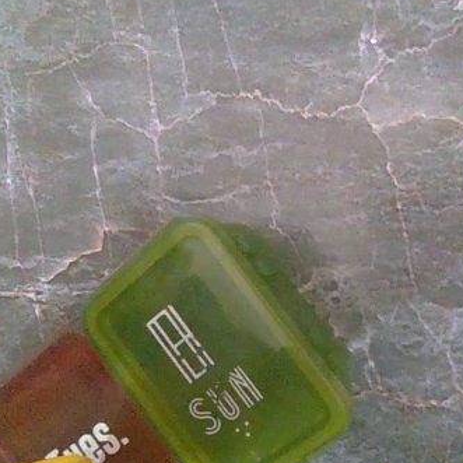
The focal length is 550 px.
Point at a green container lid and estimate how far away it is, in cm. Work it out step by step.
Location: (230, 362)
Edges: (144, 246), (304, 460)
Size in pixels = √((304 - 144)² + (460 - 246)²) = 267 px
Physical size ≈ 4.0 cm
Depth = focal length × physical size / size in pixels = 550 × 4.0 / 267 = 8.2 cm
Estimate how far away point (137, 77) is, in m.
0.108
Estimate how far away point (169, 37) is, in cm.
10.6
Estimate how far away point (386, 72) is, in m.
0.096
